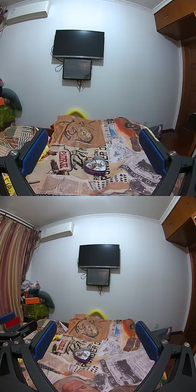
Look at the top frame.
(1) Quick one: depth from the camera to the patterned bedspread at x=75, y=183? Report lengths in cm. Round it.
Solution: around 30 cm
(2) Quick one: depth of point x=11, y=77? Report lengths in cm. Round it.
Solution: around 137 cm
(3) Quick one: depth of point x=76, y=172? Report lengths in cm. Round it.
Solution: around 38 cm
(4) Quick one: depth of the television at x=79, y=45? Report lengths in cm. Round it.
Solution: around 143 cm
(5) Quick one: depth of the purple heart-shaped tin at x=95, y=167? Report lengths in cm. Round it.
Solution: around 40 cm
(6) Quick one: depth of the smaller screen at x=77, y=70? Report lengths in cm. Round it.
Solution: around 147 cm
